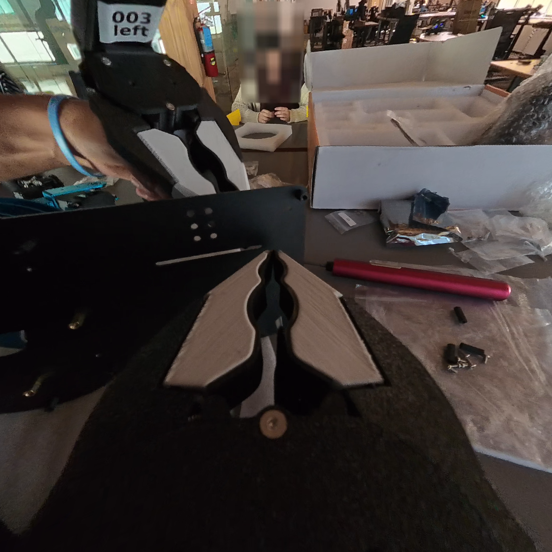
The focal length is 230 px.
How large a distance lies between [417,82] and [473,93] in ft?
0.711

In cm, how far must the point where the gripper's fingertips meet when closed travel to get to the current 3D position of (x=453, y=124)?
41.0

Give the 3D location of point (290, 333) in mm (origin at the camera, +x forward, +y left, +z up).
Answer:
(79, -5, -20)

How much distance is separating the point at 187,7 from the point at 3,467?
9.202 ft

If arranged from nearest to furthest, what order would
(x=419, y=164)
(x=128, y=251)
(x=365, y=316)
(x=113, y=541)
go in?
(x=113, y=541)
(x=365, y=316)
(x=128, y=251)
(x=419, y=164)

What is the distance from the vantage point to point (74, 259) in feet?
0.419

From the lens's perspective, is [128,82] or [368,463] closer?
[368,463]

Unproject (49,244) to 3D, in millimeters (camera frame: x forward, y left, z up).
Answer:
(120, 118, 16)

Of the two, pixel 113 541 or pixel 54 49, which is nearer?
pixel 113 541

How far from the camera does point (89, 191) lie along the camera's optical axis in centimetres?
29.4

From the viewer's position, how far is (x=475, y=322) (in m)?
0.213

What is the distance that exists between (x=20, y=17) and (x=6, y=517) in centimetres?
554.0

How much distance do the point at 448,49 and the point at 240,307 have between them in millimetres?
834

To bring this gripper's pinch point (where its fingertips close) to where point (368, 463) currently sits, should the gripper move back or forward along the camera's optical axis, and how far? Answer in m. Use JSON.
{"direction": "back", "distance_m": 0.107}

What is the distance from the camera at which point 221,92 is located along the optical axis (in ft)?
10.946

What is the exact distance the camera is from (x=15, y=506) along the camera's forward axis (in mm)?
143

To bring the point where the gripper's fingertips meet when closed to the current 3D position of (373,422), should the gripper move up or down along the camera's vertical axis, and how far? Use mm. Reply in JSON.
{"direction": "down", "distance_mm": 50}

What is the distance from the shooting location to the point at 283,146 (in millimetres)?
504

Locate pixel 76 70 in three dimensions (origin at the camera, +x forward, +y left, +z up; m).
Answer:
(3.386, 2.911, 2.999)

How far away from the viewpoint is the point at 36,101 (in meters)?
0.191

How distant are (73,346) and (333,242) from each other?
0.267m

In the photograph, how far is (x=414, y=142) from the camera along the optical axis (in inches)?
11.65

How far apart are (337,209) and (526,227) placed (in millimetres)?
217

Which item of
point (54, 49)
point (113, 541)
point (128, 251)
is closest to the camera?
point (113, 541)

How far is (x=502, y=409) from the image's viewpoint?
6.55 inches

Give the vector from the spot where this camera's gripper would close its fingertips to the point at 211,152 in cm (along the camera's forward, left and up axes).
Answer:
(2.4, 4.8, 7.9)

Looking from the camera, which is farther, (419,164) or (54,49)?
(54,49)
